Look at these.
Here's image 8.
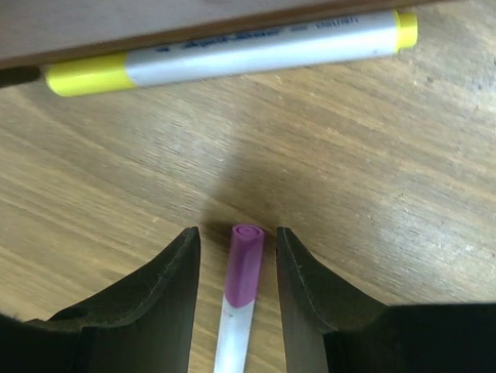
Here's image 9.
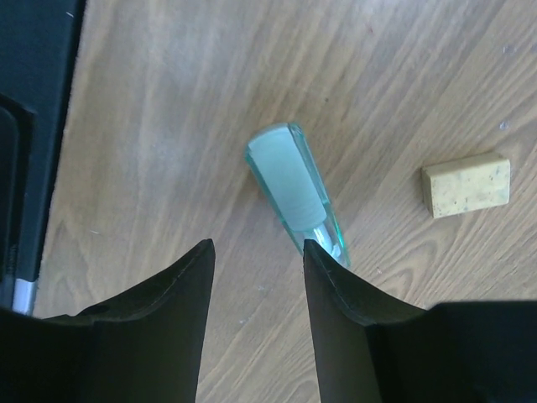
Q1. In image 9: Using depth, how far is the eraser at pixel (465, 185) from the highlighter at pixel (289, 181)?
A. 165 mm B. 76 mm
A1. B. 76 mm

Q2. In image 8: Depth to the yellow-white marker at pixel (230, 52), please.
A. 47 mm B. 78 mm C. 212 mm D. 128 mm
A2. D. 128 mm

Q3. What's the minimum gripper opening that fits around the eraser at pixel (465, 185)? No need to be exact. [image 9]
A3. 23 mm

